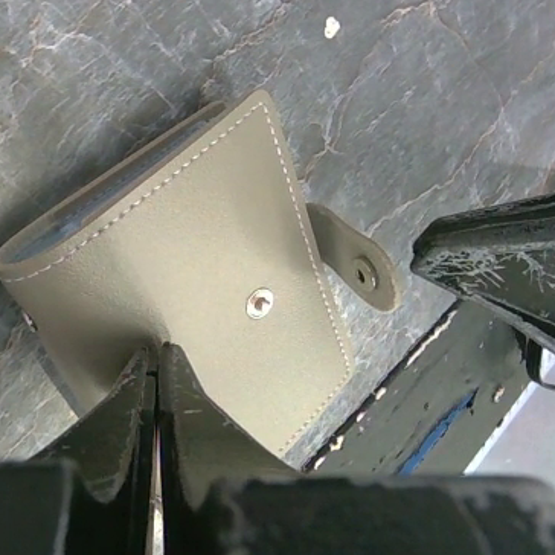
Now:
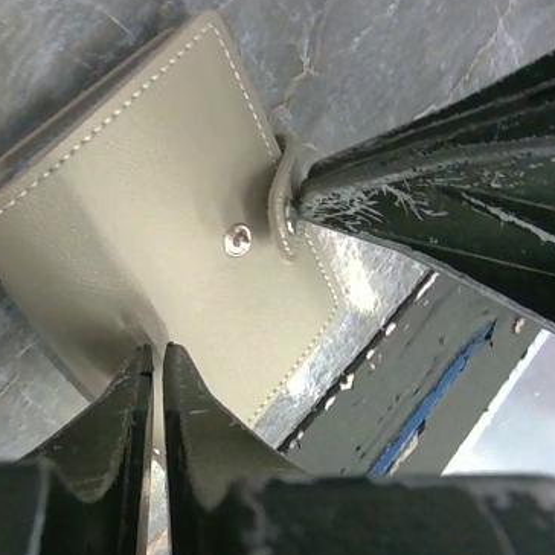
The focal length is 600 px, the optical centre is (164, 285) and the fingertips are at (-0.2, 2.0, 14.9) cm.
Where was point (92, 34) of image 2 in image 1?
[139, 106]
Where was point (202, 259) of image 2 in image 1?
[225, 320]
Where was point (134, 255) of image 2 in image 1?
[167, 314]
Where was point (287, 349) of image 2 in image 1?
[296, 410]
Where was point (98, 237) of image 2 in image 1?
[136, 295]
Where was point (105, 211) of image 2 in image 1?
[146, 271]
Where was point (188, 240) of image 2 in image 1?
[216, 301]
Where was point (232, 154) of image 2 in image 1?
[265, 223]
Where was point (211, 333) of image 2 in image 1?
[226, 390]
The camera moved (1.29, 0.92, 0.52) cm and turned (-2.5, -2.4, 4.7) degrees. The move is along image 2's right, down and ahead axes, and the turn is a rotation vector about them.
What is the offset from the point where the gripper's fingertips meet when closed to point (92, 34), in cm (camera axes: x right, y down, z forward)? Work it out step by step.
Match in image 1: (139, 106)
Lens distortion: small
Corrected for the turn = (139, 106) rotated by (2.5, 2.4, -4.7) degrees = (148, 79)
Parallax in x = 148 - 92 = 56 px
Pixels from centre = 148 - 164 = -16 px
Depth = (focal length * move right - pixels from centre * move ahead) / parallax = (600 * 1.29 - (-16) * 0.52) / 56 = (774 - (-8.32)) / 56 = 782.32 / 56 = 14.0 cm
Right of the camera = (x - centre x) * depth / focal length = (92 - 164) * 14.0 / 600 = -1.7 cm
Down from the camera = (y - centre y) * depth / focal length = (34 - 285) * 14.0 / 600 = -5.9 cm
From the fingertips = (right, down, depth) - fingertips = (-1.7, -5.9, 14.0) - (-0.2, 2.0, 14.9) = (-1.5, -7.9, -0.9) cm
Would the fingertips close on that exact spot? no
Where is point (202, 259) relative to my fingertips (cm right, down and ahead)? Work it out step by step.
Match in image 1: (225, 320)
Lens distortion: small
Corrected for the turn = (225, 320) rotated by (2.5, 2.4, -4.7) degrees = (252, 288)
Parallax in x = 252 - 202 = 50 px
Pixels from centre = 252 - 164 = 88 px
Depth = (focal length * move right - pixels from centre * move ahead) / parallax = (600 * 1.29 - 88 * 0.52) / 50 = (774 - 45.76) / 50 = 728.24 / 50 = 14.6 cm
Right of the camera = (x - centre x) * depth / focal length = (202 - 164) * 14.6 / 600 = 0.9 cm
Down from the camera = (y - centre y) * depth / focal length = (259 - 285) * 14.6 / 600 = -0.6 cm
From the fingertips = (right, down, depth) - fingertips = (0.9, -0.6, 14.6) - (-0.2, 2.0, 14.9) = (1.1, -2.6, -0.3) cm
Would the fingertips close on that exact spot? no
